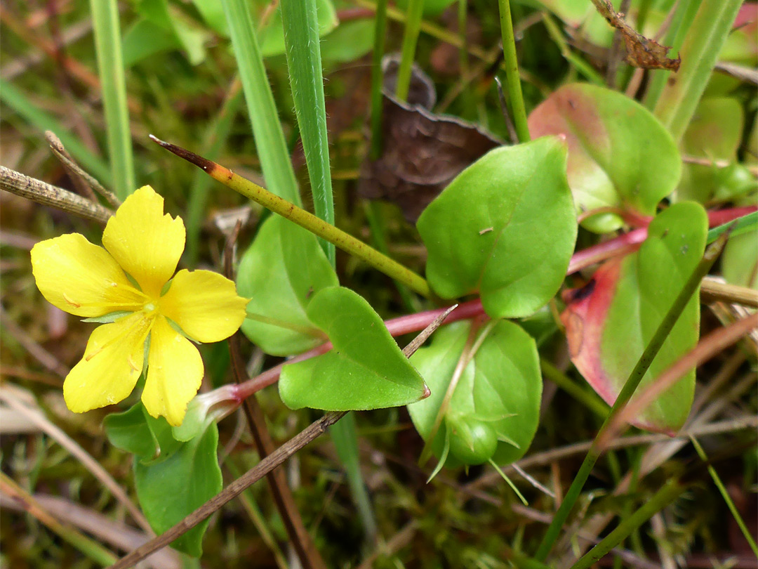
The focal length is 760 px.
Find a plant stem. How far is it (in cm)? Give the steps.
Location: (627, 395)
Edges: (537, 558), (723, 235)
Apparent size = √((723 - 537)² + (558 - 235)²) = 373 px
Actual size ≈ 2.1 cm
Distance from the camera = focal length · actual size / apparent size = 760 · 2.1 / 373 = 4.3 cm
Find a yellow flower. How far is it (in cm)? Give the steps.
Location: (141, 309)
Edges: (109, 220), (175, 425)
Apparent size = √((175 - 109)² + (425 - 220)²) = 215 px
Actual size ≈ 1.3 cm
Distance from the camera = focal length · actual size / apparent size = 760 · 1.3 / 215 = 4.6 cm
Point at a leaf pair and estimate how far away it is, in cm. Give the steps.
Location: (318, 319)
Edges: (254, 242), (384, 406)
Apparent size = √((384 - 254)² + (406 - 242)²) = 209 px
Actual size ≈ 1.4 cm
Distance from the camera = focal length · actual size / apparent size = 760 · 1.4 / 209 = 5.1 cm
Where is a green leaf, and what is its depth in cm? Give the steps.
Location: (641, 313)
Edges: (634, 423), (674, 204)
Apparent size = √((674 - 634)² + (423 - 204)²) = 223 px
Actual size ≈ 1.5 cm
Distance from the camera = focal length · actual size / apparent size = 760 · 1.5 / 223 = 5.1 cm
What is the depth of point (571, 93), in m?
0.057
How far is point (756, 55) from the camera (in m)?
0.063
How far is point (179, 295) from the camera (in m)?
0.047
